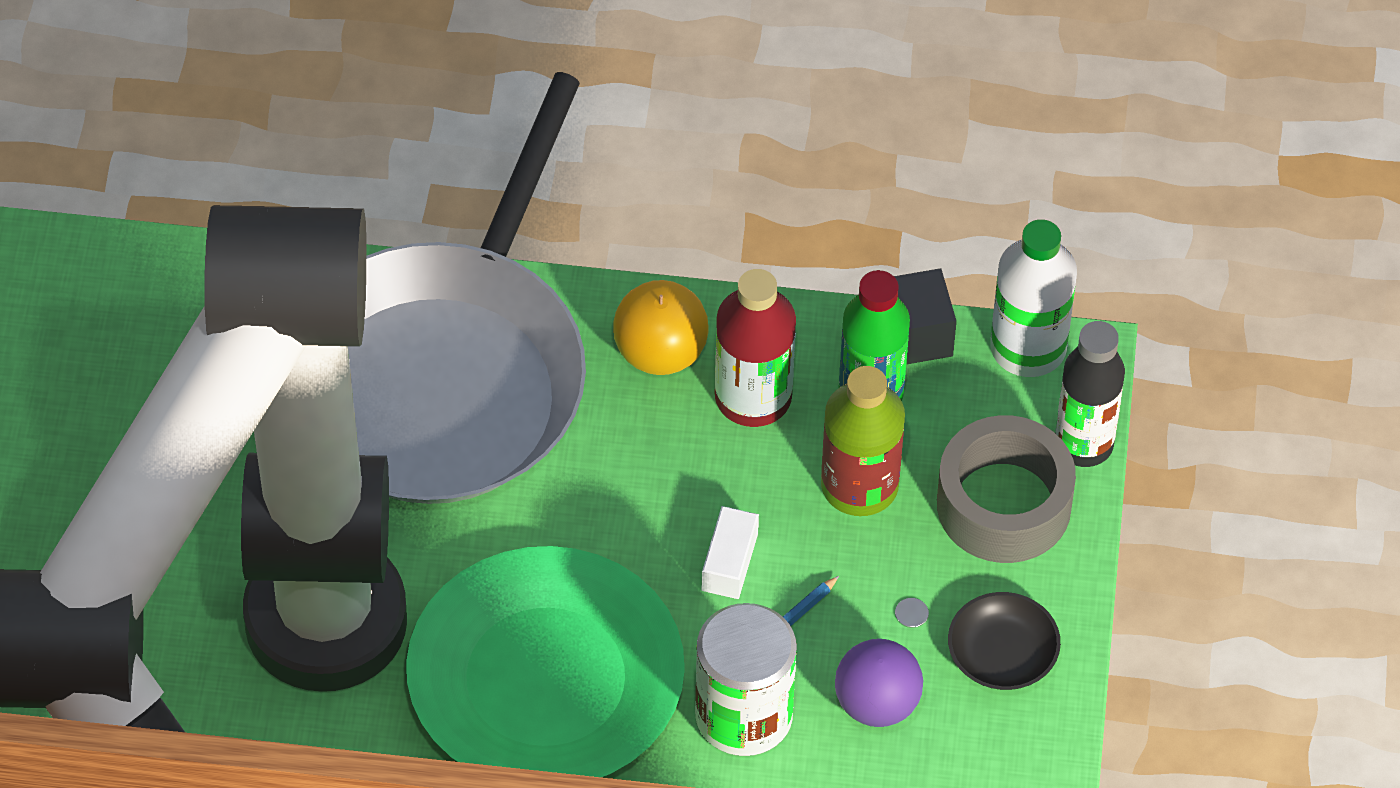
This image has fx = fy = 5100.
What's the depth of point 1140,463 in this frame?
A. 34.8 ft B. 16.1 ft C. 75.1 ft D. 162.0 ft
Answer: B
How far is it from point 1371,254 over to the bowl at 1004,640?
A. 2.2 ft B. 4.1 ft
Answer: B
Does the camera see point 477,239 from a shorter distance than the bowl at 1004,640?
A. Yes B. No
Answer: B
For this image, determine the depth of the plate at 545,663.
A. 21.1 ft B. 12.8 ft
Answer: B
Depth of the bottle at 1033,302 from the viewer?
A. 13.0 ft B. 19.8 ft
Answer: A
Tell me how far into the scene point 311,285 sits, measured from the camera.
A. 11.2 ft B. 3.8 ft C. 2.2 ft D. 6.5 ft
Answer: A
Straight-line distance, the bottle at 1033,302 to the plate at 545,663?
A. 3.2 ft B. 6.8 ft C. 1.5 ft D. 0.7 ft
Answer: C
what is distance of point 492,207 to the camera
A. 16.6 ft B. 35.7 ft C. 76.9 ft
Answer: A
